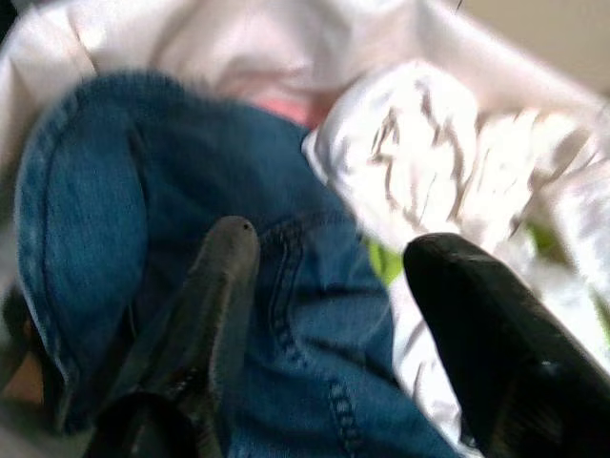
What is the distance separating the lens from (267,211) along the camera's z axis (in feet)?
0.580

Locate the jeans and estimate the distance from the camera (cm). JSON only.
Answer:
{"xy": [144, 182], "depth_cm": 16.5}

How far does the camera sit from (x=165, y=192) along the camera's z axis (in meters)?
0.167

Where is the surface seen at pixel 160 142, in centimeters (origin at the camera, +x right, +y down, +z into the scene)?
(-6.4, -3.6, 17.0)

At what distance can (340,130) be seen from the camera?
8.20 inches

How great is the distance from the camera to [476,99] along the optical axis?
244 mm

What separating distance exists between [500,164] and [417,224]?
7.3cm

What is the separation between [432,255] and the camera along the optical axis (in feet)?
0.289

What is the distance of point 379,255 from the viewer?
19.7 centimetres

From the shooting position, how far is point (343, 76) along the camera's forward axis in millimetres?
261

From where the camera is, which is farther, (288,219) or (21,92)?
(288,219)

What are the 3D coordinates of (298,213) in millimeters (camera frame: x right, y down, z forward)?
(-3, -5, 182)

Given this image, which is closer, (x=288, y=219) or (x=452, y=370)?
(x=452, y=370)

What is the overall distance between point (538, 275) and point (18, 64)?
0.261 m

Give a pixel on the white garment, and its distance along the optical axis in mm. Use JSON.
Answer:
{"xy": [429, 154], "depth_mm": 231}

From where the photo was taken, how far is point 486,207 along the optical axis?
0.755 ft

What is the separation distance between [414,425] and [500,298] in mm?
120

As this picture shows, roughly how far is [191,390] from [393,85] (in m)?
0.217

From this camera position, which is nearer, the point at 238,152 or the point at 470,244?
the point at 470,244
